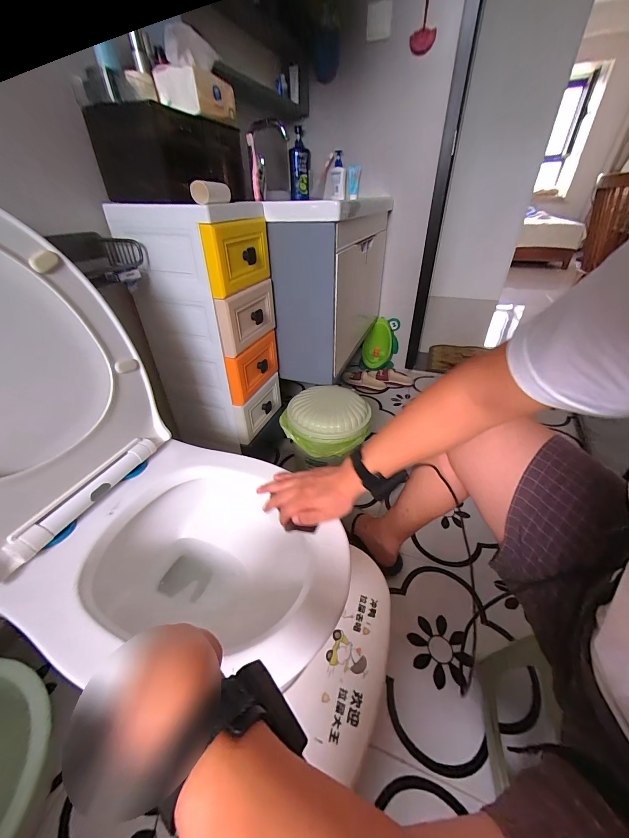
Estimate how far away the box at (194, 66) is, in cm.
63.7
